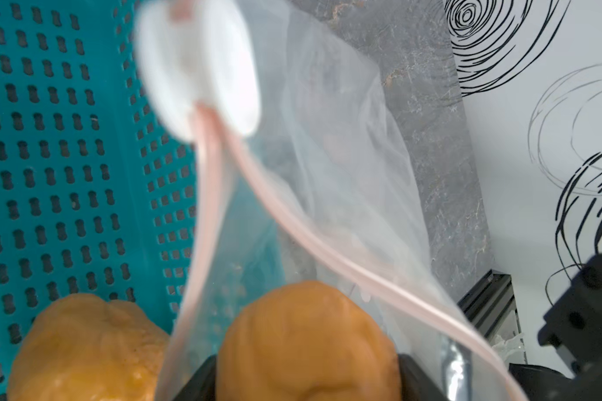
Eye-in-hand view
which way to nudge the arm for the teal basket at [43, 200], left or right
Answer in a sentence.
The lateral correction needed for the teal basket at [43, 200] is to the left.
How far is the orange-brown oval potato at [307, 370] from the end of the gripper fingers? Round it. Answer in a sentence.
The Euclidean distance from the gripper fingertips to the orange-brown oval potato at [307, 370] is 1 inch.
